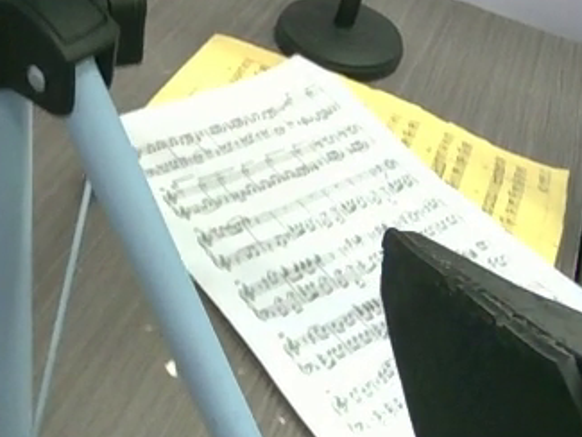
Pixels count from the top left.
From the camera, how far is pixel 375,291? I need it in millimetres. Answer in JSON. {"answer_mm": 485}
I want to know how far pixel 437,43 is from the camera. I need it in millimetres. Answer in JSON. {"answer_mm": 707}
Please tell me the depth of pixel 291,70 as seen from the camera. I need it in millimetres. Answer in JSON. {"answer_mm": 624}
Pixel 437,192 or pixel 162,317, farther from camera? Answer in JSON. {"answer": "pixel 437,192"}
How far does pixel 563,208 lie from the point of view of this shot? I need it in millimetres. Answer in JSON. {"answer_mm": 577}
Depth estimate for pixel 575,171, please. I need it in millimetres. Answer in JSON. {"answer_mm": 619}
